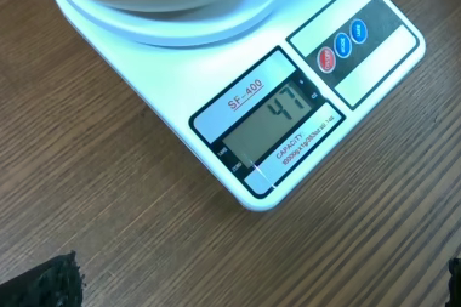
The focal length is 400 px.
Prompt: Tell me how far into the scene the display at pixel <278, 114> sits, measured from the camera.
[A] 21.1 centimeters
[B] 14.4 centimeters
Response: [A]

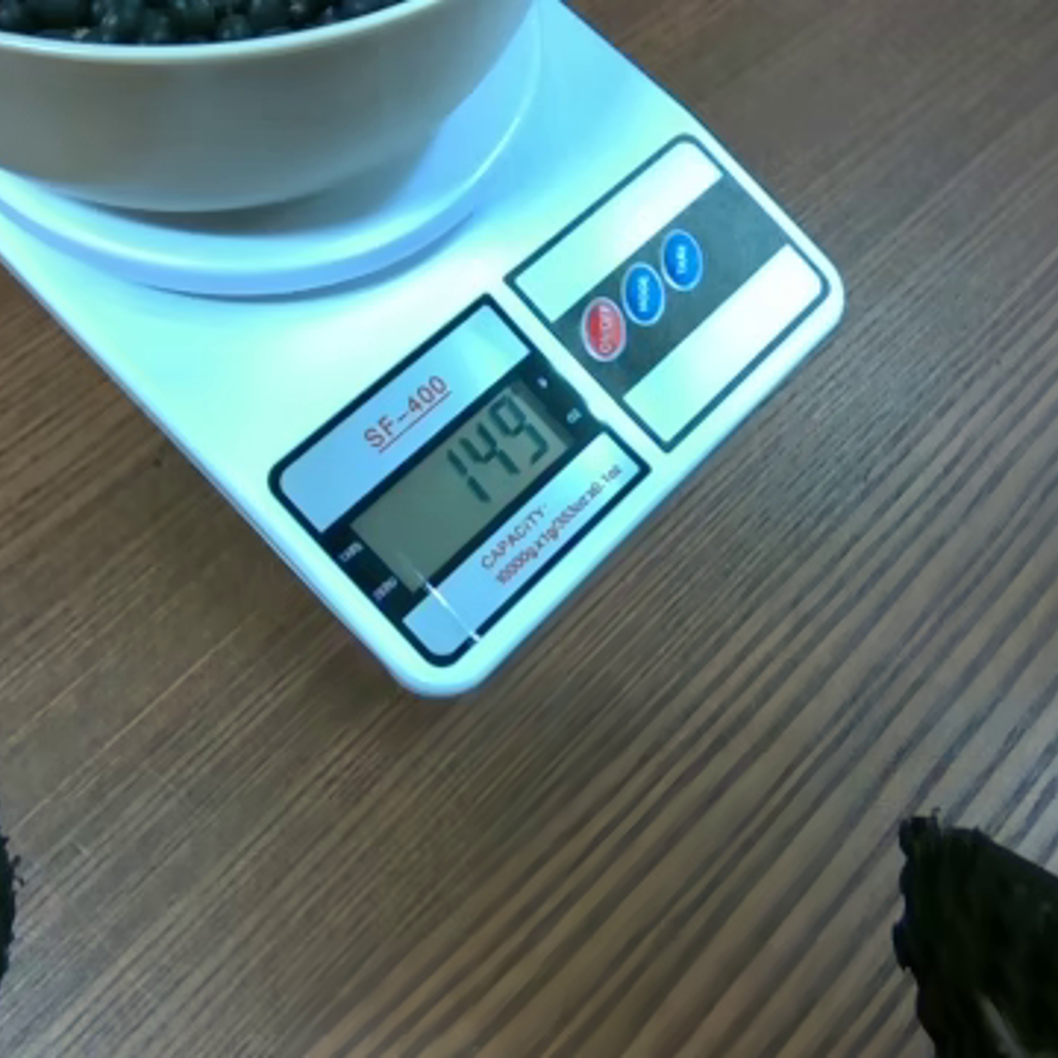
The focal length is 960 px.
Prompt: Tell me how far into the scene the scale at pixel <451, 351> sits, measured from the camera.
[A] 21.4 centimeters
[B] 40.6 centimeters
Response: [A]

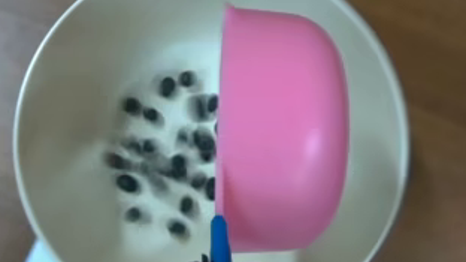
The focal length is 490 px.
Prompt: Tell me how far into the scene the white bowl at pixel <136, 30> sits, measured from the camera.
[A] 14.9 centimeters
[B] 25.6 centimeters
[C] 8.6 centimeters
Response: [B]

